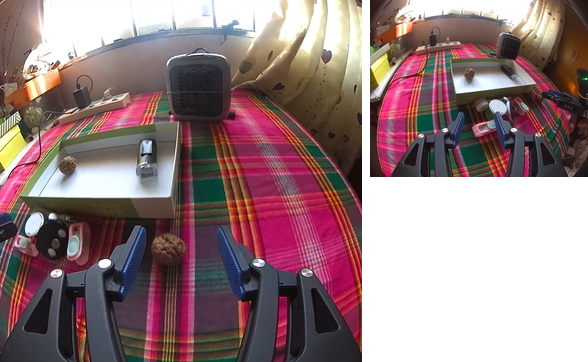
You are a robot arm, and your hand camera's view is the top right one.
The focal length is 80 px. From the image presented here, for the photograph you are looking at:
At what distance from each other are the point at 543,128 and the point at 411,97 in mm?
346

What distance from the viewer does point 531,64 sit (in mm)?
444

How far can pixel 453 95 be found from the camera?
18.7 centimetres

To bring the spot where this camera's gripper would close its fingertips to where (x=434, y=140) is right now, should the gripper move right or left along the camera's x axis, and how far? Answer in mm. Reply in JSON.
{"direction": "left", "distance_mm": 40}

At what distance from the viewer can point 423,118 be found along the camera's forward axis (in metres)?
0.135

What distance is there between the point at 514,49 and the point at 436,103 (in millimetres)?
386

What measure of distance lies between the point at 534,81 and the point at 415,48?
774 mm

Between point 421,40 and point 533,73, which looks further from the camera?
point 421,40

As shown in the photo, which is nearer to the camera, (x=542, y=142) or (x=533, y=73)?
(x=542, y=142)

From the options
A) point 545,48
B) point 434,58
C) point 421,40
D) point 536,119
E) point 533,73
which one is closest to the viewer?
point 536,119

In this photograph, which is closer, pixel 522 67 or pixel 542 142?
pixel 542 142

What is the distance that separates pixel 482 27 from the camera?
489 millimetres

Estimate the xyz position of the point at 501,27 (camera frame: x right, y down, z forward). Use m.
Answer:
(0.182, -0.528, 0.507)

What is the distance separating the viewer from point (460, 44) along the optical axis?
391 mm

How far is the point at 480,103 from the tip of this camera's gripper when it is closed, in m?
0.026

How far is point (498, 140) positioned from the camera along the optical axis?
5.19 inches

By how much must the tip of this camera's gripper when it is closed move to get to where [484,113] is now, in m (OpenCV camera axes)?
(0.011, 0.009, 0.037)

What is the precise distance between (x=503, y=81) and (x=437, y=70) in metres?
0.213

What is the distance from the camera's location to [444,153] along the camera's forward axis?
0.047 m

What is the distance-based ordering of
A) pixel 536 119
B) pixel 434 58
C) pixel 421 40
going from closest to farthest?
1. pixel 536 119
2. pixel 434 58
3. pixel 421 40

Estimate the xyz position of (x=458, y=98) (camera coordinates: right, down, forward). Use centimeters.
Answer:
(-3.8, 1.1, 15.2)

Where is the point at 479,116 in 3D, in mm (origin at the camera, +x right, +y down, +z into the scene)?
(0, 48, 161)

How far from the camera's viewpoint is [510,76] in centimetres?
26.0

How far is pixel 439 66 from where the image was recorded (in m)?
0.257

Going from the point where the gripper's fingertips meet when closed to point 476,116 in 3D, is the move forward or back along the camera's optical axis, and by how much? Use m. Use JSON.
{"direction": "forward", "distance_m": 0.030}

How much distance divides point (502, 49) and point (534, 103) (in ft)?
0.884

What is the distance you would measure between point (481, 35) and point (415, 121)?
2.156 feet
